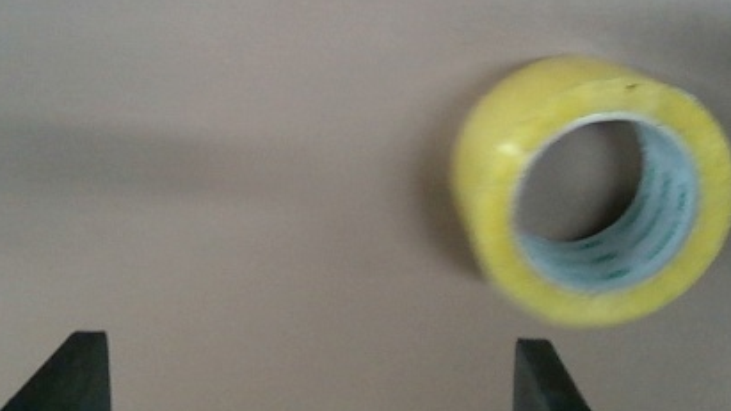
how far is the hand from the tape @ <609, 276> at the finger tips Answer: about 17.3 centimeters
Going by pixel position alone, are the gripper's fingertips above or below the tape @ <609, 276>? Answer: below
